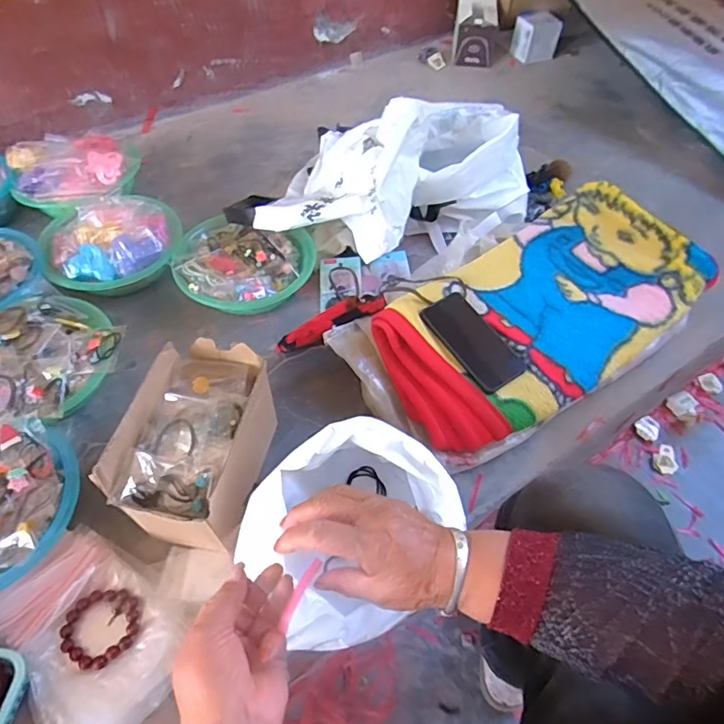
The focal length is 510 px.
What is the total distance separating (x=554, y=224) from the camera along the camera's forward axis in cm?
89.5

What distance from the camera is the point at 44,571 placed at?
23.11 inches

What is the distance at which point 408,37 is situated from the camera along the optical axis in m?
1.572

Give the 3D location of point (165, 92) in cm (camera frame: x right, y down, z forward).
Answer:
(-48.2, -66.3, 126.1)

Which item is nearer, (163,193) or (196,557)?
(196,557)

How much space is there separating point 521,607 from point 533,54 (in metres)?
1.660

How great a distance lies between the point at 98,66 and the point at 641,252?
119.2 cm

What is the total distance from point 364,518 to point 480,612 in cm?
10.5

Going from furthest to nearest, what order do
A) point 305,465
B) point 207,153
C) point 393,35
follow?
point 393,35 → point 207,153 → point 305,465

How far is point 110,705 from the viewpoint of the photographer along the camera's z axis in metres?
0.558

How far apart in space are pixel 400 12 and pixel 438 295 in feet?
3.776

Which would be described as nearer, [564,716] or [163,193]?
[564,716]

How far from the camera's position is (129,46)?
1154 millimetres

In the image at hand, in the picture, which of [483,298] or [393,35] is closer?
[483,298]

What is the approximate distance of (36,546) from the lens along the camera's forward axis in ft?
1.936

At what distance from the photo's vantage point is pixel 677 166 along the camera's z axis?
1.323 metres

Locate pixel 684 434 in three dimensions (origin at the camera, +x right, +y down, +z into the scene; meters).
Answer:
(0.634, 0.142, 0.998)

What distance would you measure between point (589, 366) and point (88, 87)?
3.983 feet

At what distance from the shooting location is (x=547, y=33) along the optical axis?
4.965 ft

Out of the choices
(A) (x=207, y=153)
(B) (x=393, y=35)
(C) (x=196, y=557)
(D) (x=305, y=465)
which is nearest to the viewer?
(D) (x=305, y=465)

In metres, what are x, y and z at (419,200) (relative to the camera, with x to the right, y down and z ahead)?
(0.109, -0.304, 0.963)

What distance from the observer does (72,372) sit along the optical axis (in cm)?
74.0

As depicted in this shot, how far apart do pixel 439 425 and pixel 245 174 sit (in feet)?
2.545
